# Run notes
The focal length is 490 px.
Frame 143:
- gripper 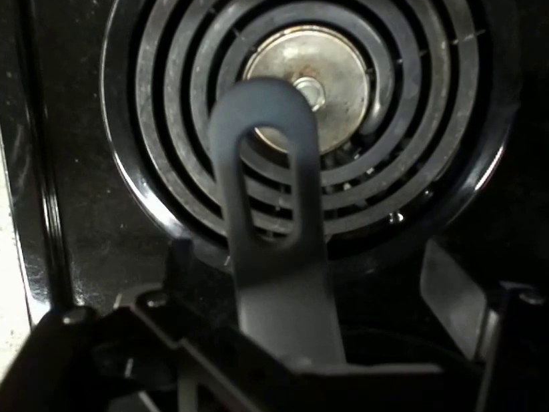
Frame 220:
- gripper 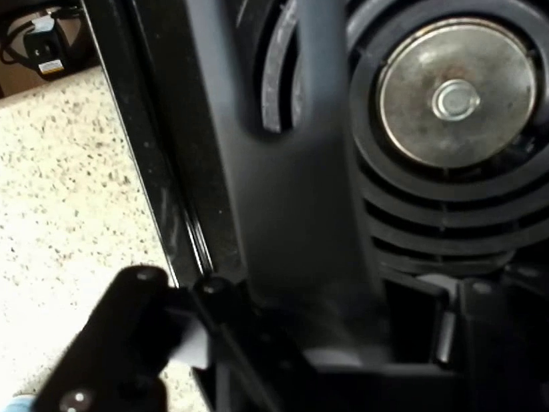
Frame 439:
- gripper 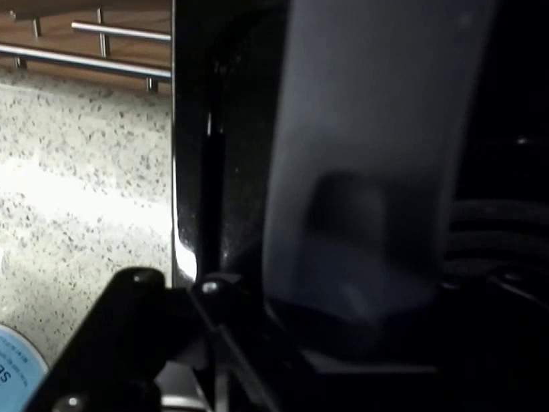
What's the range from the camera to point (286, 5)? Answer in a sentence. It's about 6.7 in away.
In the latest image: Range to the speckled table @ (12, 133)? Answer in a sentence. That's 12.1 in.
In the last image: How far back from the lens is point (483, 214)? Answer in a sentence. I'd estimate 6.9 in.
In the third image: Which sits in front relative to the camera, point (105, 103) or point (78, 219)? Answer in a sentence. That's point (105, 103).
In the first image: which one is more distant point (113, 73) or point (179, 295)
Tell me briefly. Looks like point (113, 73).
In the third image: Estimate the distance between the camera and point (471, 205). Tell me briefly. Depth: 6.9 in.
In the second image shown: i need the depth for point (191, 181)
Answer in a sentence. I'd estimate 9.3 in.
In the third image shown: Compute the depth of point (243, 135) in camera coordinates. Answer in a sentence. Its depth is about 7.8 in.
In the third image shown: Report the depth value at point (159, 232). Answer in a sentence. The camera is 11.8 in from point (159, 232).
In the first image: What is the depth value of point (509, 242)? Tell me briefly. About 9.9 in from the camera.
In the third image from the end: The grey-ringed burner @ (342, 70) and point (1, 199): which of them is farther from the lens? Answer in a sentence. That's point (1, 199).
